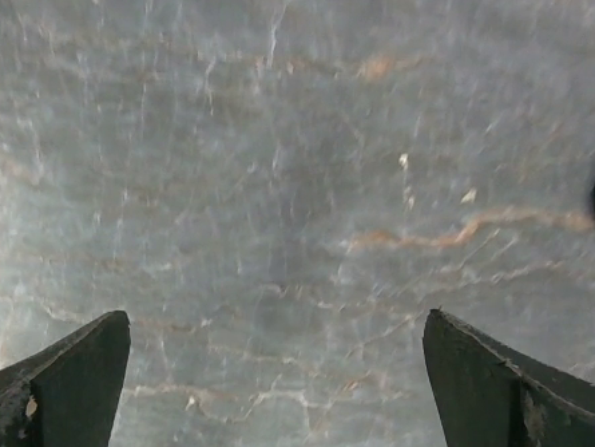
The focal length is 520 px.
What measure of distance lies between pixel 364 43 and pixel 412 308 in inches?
6.27

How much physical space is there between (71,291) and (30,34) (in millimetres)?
136

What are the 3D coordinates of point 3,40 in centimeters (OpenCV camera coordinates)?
(-15.2, -9.4, 27.1)

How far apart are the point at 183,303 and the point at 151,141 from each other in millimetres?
90

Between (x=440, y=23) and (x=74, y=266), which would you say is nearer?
(x=74, y=266)

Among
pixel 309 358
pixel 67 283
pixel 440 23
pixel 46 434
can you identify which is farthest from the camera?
pixel 440 23

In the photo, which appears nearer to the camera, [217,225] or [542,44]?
[217,225]

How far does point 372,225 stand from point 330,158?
46mm

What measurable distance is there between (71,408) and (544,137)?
0.32 meters

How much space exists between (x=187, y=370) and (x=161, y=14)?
196 mm

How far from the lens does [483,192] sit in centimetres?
32.8

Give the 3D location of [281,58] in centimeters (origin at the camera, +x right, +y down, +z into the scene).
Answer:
(-0.9, -9.3, 30.2)

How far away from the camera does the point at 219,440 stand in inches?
11.47

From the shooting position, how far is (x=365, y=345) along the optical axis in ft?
1.02

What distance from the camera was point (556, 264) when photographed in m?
0.34

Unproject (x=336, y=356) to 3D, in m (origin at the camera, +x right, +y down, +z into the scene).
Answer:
(0.023, 0.079, 0.307)

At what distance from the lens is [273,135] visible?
30.1 centimetres

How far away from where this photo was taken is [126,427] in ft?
0.92

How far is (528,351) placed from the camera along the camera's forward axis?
13.17 inches

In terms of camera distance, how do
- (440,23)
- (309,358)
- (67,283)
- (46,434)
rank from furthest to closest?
(440,23) → (309,358) → (67,283) → (46,434)

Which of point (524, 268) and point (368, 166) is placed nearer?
point (368, 166)

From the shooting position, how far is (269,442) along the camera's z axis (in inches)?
11.71

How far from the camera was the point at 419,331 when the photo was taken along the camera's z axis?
318 mm
